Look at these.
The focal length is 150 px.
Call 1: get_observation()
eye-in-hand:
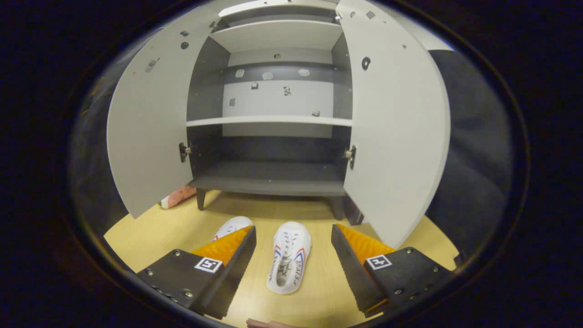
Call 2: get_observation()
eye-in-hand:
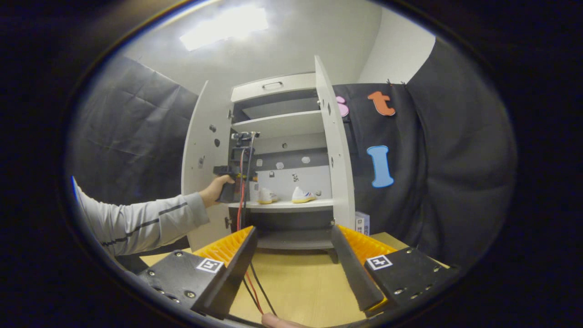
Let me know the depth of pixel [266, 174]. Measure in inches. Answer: Approximately 36 inches.
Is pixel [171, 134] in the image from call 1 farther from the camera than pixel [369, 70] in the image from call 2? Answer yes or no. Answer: No.
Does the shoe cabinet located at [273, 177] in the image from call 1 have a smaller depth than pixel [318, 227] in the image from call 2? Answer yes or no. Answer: Yes.
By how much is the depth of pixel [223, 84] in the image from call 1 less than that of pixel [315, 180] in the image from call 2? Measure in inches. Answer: 13 inches.
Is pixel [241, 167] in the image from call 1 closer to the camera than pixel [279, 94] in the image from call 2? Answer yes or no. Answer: Yes.
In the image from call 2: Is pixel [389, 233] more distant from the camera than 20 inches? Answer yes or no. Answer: Yes.
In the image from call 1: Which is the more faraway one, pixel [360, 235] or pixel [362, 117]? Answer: Pixel [362, 117].
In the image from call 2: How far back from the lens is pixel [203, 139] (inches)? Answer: Approximately 19 inches.
